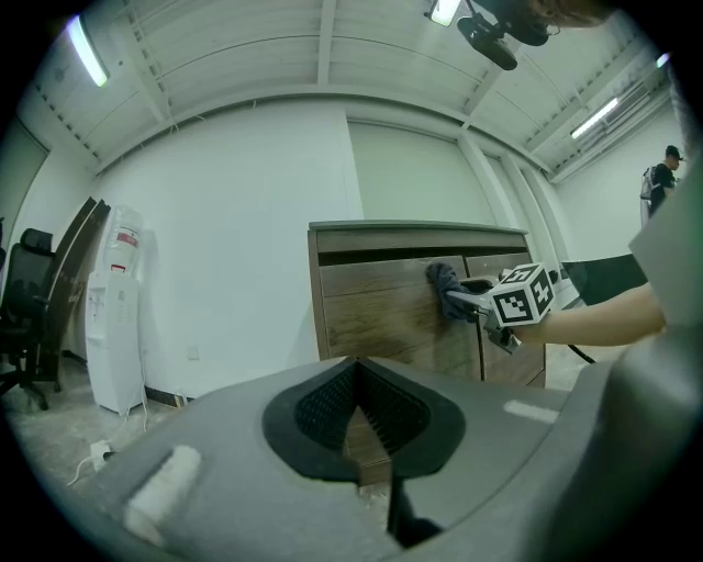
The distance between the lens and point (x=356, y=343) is 298 mm.
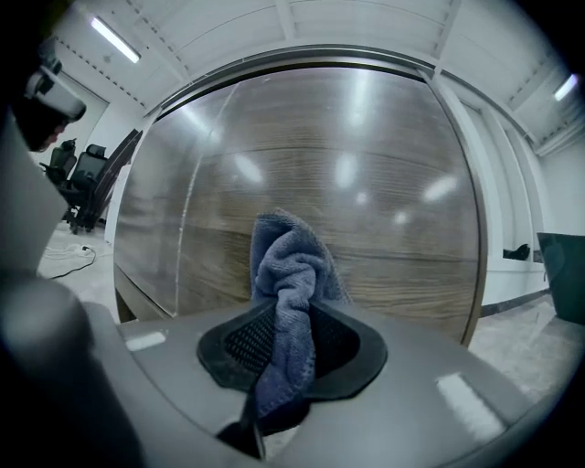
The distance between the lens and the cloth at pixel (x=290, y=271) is 100 mm.
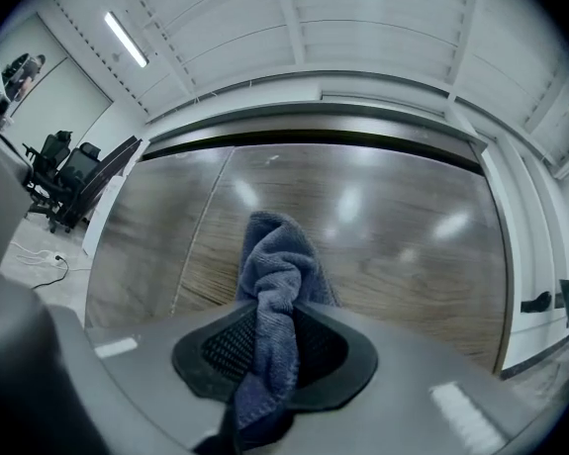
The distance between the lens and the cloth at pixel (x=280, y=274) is 100 mm.
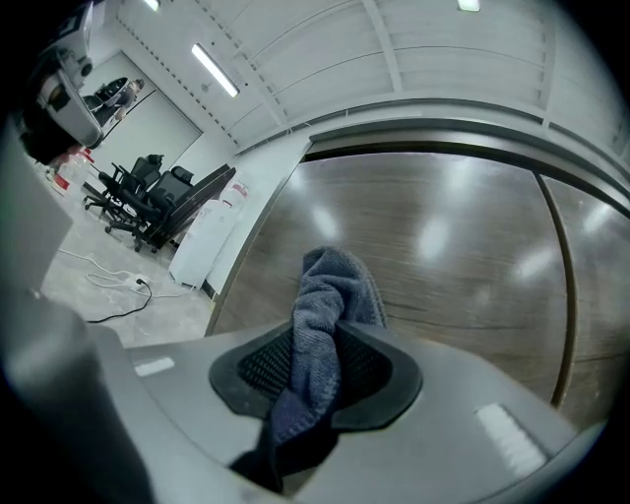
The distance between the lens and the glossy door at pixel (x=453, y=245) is 95 mm.
